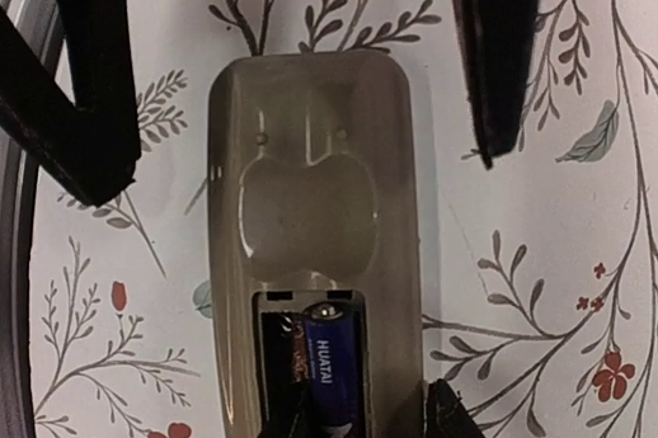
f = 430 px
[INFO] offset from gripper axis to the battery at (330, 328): left: 0.8 centimeters; up: 2.4 centimeters
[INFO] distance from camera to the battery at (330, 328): 8.4 centimeters
